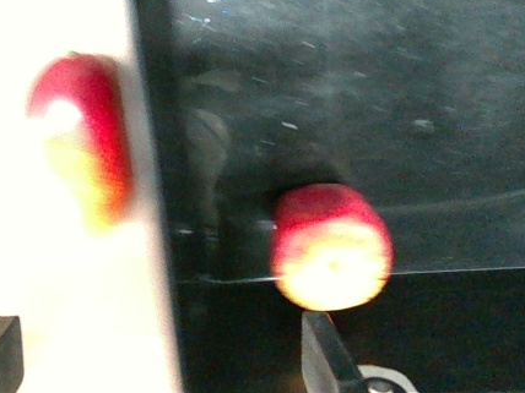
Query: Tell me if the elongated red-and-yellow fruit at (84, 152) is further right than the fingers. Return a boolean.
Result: false
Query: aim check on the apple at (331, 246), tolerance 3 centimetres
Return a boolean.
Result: false
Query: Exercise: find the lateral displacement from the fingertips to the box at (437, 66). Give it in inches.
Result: right: 6.2
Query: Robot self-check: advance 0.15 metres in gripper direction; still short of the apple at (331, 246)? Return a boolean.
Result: false
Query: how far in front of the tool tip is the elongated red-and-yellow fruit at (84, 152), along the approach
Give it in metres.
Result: 0.101
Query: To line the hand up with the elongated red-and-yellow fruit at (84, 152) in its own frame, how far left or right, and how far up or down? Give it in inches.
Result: left: 2.0, up: 1.9
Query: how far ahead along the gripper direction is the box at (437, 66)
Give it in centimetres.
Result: 13.2
